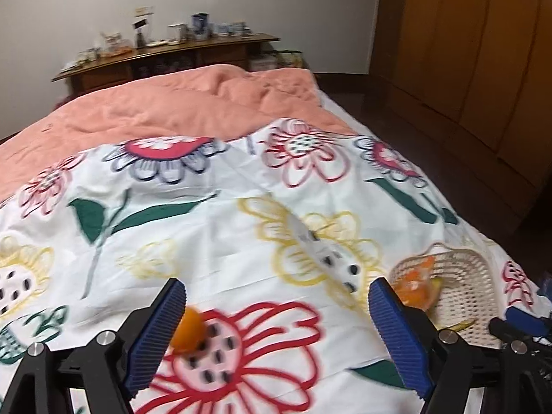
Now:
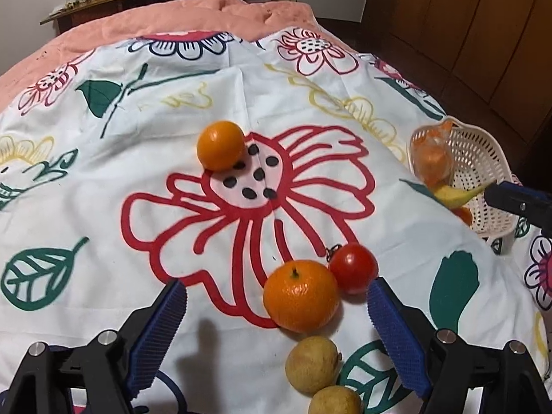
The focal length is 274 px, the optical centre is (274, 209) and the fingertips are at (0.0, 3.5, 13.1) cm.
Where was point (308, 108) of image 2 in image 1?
[271, 278]
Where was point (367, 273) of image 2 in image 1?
out of view
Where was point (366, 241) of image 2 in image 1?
out of view
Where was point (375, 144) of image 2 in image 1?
[338, 313]
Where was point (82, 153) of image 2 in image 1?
[71, 313]
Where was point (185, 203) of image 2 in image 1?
[155, 383]
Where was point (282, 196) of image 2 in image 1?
[234, 382]
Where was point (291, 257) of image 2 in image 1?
out of view
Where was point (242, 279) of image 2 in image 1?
out of view
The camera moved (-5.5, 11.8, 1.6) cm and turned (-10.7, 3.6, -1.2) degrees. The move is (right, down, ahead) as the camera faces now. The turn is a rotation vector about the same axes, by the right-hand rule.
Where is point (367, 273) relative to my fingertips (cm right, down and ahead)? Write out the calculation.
Same point in image 1: out of view, so can't triangulate
Depth ~ 14.5 cm
Right of the camera ~ 5.2 cm
Down from the camera ~ 3.6 cm
Offset = (right, down, depth) - fingertips = (5.2, 3.6, 14.5) - (0.0, 3.5, 13.1) = (5.2, 0.1, 1.4) cm
Between the fingers? no
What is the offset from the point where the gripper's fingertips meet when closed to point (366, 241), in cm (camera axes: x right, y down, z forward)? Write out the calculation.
Same point in image 1: out of view, so can't triangulate
Depth ~ 17.2 cm
Right of the camera ~ 6.0 cm
Down from the camera ~ 2.1 cm
Offset = (right, down, depth) - fingertips = (6.0, 2.1, 17.2) - (0.0, 3.5, 13.1) = (6.0, -1.4, 4.1) cm
Between the fingers? no
